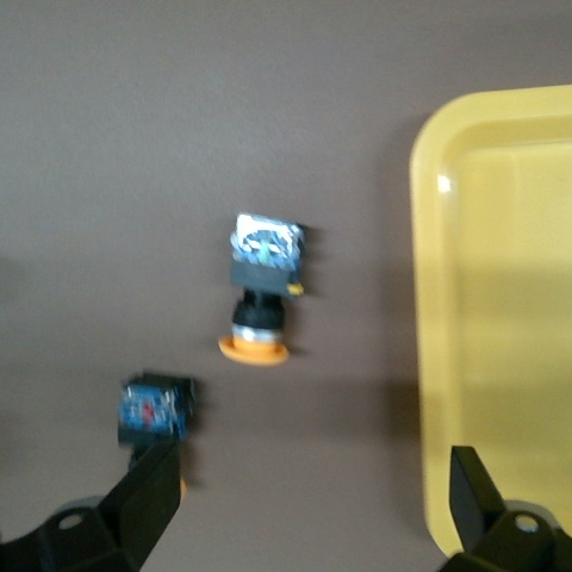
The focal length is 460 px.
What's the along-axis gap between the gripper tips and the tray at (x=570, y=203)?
0.10 m or so.
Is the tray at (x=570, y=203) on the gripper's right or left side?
Right, as far as I can tell.
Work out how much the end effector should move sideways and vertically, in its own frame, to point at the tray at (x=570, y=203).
The gripper should go 0.13 m to the right and 0.10 m up.
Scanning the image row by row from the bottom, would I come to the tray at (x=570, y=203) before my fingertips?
No.
